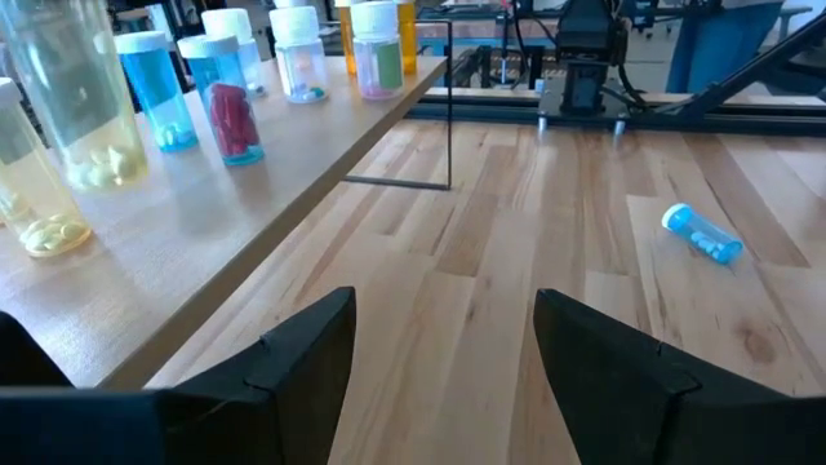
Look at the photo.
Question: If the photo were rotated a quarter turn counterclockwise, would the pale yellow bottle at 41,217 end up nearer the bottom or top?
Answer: Bottom.

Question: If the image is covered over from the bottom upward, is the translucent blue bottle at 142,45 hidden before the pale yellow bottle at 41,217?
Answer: No.

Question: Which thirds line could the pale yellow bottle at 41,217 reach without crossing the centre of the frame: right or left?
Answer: Left.

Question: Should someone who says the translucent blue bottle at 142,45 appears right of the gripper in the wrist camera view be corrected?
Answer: Yes.

